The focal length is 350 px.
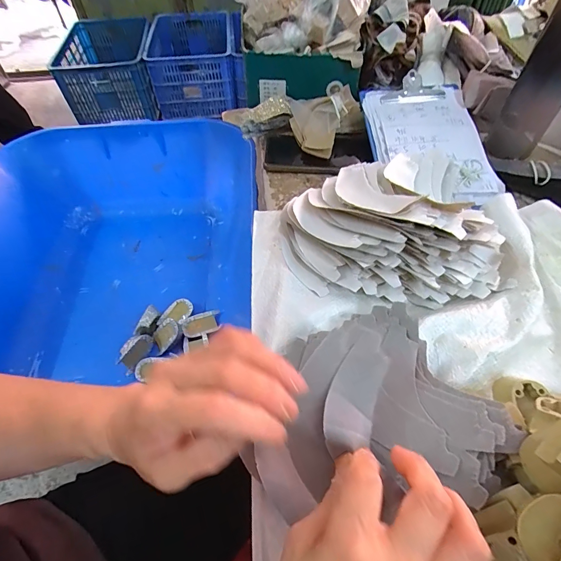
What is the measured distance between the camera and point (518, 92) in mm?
462

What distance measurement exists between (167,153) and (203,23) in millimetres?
1978

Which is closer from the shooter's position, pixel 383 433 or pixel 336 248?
pixel 383 433

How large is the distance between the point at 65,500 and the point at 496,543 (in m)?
0.40

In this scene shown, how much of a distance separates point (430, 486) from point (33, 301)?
28.70 inches

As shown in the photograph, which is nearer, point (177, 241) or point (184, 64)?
point (177, 241)

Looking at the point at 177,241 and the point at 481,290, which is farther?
the point at 177,241

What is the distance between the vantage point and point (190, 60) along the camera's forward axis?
169.4 centimetres

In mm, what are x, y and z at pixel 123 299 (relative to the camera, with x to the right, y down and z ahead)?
(-312, 37, 687)

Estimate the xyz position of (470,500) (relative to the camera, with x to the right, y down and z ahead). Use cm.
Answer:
(12.2, 14.2, 22.2)

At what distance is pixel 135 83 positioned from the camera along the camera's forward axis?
1.65 meters

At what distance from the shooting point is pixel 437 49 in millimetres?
521

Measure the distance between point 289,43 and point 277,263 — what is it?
38.4 centimetres

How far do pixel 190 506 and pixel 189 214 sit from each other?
58.8cm

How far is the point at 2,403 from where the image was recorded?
0.25 m

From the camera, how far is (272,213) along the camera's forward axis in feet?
1.40

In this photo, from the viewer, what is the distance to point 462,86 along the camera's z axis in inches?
20.26

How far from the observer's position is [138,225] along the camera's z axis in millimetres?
779

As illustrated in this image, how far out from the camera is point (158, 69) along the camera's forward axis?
5.453 feet

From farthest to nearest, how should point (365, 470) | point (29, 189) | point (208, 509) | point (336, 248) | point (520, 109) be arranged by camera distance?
point (29, 189) > point (520, 109) > point (208, 509) > point (336, 248) > point (365, 470)

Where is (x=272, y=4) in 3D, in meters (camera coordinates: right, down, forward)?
(-0.013, -0.467, 0.585)

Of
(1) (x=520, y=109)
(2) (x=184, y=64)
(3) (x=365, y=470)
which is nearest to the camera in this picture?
(3) (x=365, y=470)

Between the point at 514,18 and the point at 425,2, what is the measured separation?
0.19 metres
